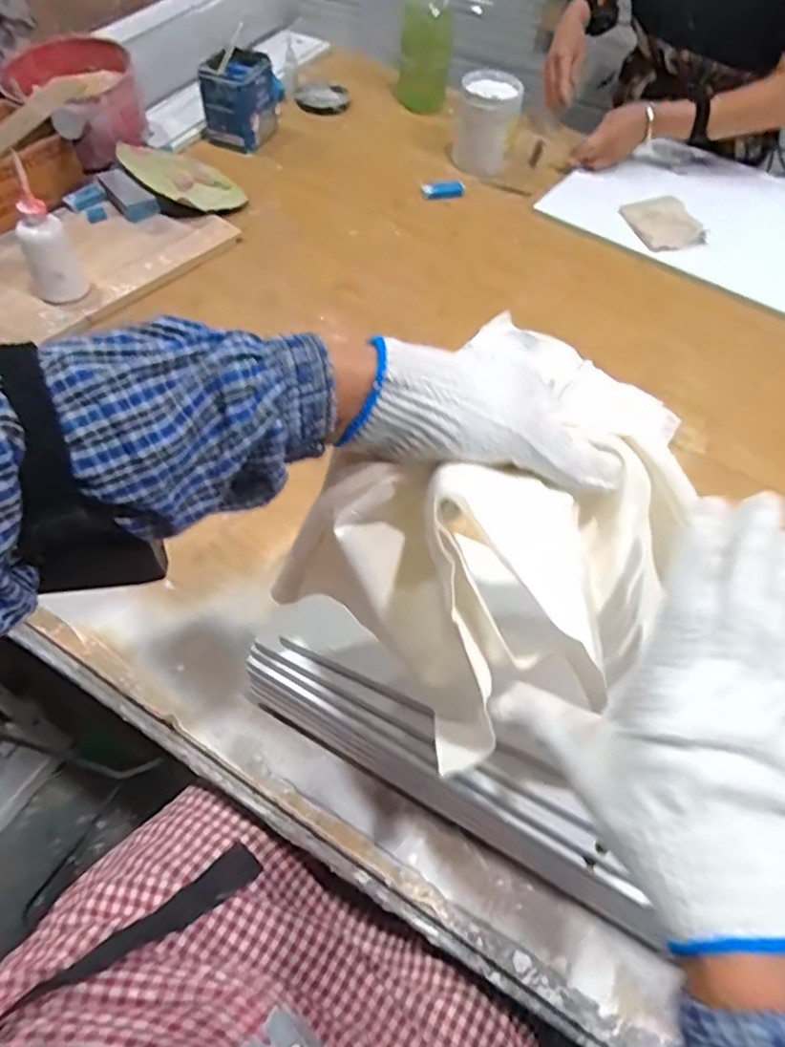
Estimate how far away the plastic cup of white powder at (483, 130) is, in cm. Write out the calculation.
Endpoints: (497, 70), (476, 177)
Real size ≈ 18.0 cm
Size in the image = √((497 − 476)² + (177 − 70)²) = 109 px
Focal length ≈ 630 px
Depth = focal length × real size / size in the image = 630 × 18.0 / 109 = 104.0 cm
